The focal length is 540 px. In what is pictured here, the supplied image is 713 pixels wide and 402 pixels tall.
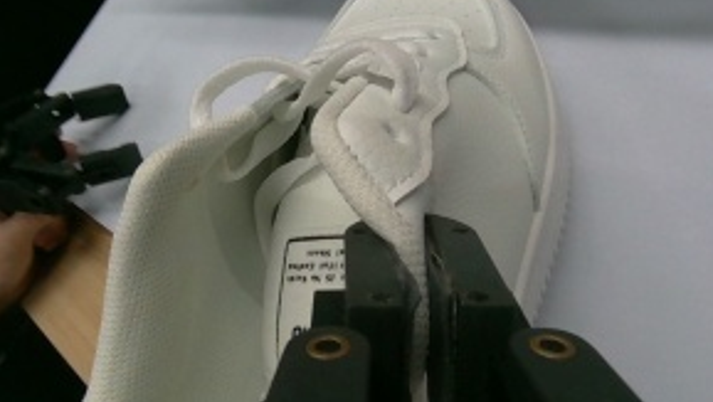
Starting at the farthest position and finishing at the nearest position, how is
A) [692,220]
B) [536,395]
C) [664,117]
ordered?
1. [664,117]
2. [692,220]
3. [536,395]

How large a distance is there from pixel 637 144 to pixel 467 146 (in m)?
0.09

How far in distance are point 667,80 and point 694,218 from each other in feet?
0.20

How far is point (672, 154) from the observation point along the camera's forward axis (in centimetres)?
20.2

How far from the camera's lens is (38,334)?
46.9 centimetres

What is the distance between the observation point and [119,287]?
0.11 metres

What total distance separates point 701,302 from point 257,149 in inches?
6.05

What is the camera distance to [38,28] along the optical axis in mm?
1146

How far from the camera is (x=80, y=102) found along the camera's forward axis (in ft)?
1.42

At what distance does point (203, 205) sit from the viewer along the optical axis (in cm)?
13.8

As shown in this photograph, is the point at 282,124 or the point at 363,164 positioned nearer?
the point at 363,164

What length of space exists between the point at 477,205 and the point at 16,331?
45.3cm

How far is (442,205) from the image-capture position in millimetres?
143

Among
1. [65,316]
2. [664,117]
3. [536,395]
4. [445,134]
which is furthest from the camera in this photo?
[65,316]

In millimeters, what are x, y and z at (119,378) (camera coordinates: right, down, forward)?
(-47, 35, 104)

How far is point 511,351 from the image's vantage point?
0.233ft

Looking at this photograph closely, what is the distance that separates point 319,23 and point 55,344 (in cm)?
30.1

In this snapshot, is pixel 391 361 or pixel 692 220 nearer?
pixel 391 361

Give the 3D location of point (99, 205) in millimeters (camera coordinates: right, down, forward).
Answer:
(-194, 4, 407)

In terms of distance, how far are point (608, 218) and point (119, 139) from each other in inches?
14.69

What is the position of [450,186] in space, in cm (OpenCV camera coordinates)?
(2.6, -0.4, 14.8)

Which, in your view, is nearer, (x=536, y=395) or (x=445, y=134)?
(x=536, y=395)

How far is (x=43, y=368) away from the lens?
19.19 inches
